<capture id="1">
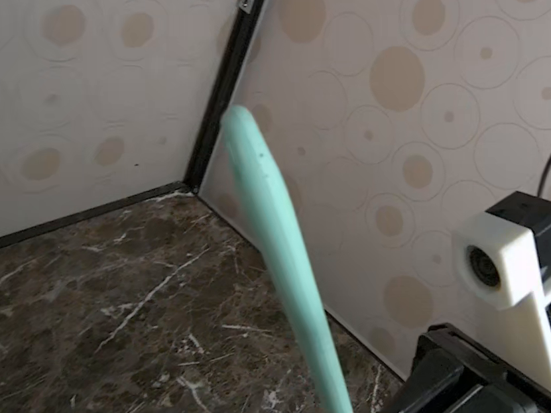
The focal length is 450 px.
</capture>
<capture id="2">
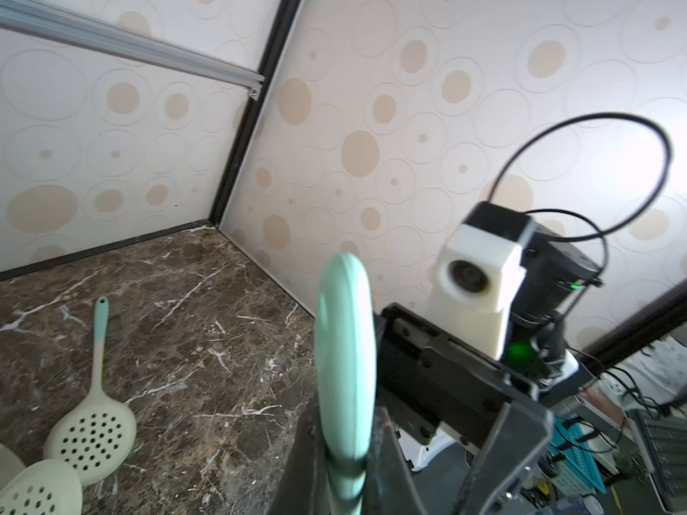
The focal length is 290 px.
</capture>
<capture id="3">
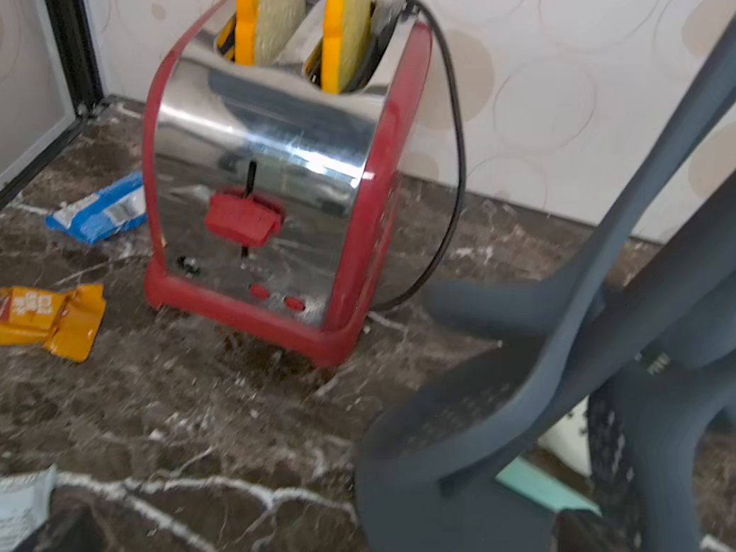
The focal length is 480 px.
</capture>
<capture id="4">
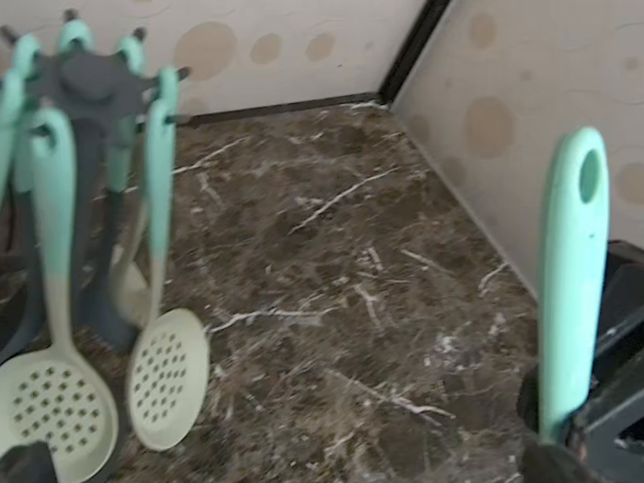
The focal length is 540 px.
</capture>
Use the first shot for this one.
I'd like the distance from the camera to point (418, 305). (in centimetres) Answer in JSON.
{"answer_cm": 83.5}
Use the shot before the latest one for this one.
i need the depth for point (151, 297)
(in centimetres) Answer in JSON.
{"answer_cm": 36.8}
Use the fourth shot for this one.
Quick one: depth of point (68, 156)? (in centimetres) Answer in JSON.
{"answer_cm": 24.0}
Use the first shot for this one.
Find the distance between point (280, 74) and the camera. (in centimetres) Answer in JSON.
{"answer_cm": 89.1}
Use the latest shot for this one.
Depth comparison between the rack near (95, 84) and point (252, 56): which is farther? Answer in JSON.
{"answer": "point (252, 56)"}
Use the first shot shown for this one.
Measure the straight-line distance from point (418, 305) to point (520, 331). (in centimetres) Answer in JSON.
{"answer_cm": 67.6}
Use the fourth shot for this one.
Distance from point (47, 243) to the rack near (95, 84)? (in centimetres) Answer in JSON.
{"answer_cm": 8.8}
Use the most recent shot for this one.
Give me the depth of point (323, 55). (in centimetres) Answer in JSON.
{"answer_cm": 93.9}
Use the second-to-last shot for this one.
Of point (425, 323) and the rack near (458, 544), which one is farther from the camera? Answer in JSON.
{"answer": "point (425, 323)"}
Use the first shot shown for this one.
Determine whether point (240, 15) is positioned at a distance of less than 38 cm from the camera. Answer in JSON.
{"answer": false}
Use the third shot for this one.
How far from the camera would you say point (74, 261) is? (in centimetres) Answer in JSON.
{"answer_cm": 39.9}
